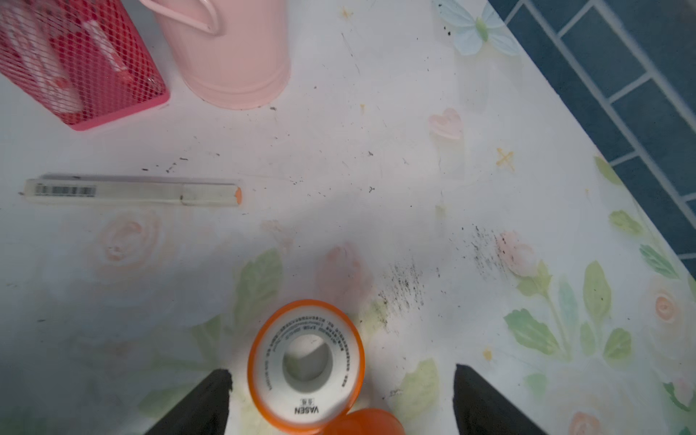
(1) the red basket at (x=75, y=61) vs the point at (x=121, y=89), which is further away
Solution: the point at (x=121, y=89)
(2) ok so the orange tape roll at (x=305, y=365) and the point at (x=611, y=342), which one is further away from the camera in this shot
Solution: the point at (x=611, y=342)
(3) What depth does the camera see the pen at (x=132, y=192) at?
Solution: 165 mm
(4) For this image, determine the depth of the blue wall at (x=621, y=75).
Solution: 258 mm
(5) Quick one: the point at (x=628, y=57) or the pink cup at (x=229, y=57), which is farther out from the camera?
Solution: the point at (x=628, y=57)
